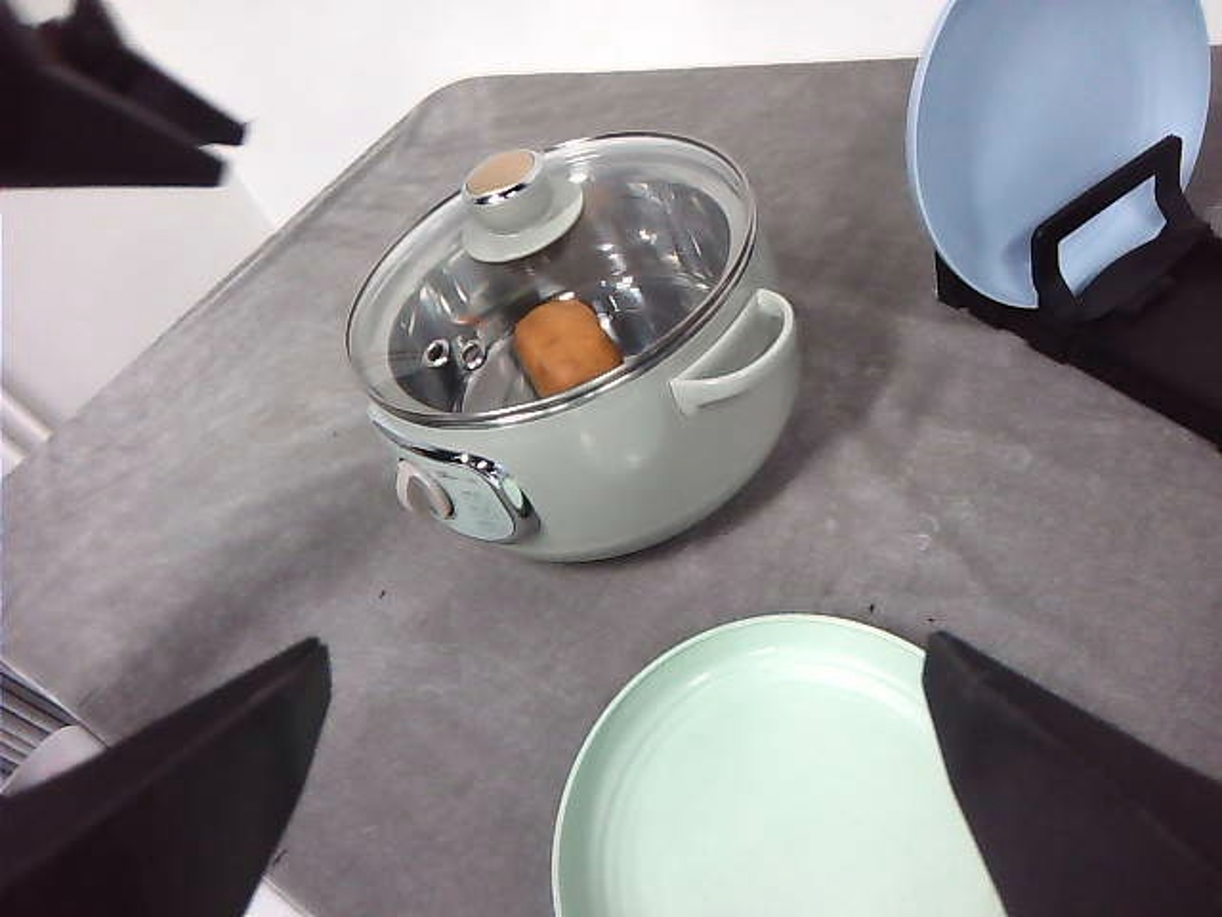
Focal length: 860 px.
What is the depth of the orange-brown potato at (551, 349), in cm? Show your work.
True span ~ 5.2 cm
Edges: (521, 364), (600, 325)
Span in pixels = sqrt((600 - 521)**2 + (364 - 325)**2) = 88 px
Depth = focal length * true span / span in pixels = 860 * 5.2 / 88 = 50.8 cm
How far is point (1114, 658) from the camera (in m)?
0.381
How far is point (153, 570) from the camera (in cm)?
63.6
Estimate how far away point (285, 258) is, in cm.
89.8
